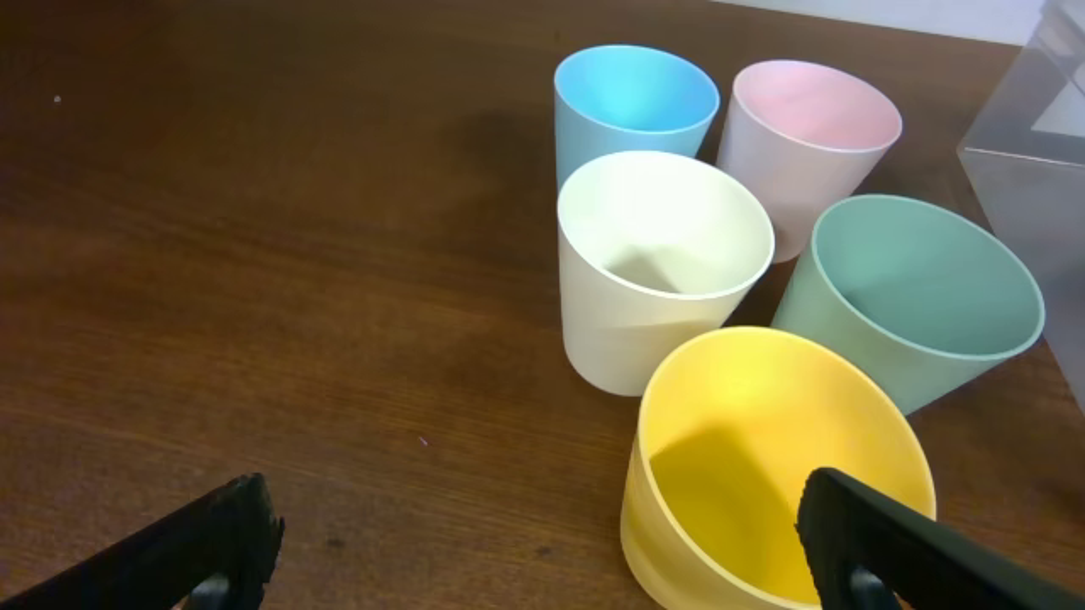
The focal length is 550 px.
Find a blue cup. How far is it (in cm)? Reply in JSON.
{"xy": [634, 95], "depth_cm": 28.5}
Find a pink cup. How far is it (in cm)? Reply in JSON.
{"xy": [845, 121], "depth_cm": 27.5}
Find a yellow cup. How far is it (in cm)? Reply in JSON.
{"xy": [763, 409], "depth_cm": 18.4}
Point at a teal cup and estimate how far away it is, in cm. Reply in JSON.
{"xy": [912, 295], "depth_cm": 23.1}
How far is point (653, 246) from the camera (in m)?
0.245
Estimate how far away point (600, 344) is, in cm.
20.9
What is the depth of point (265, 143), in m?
0.348
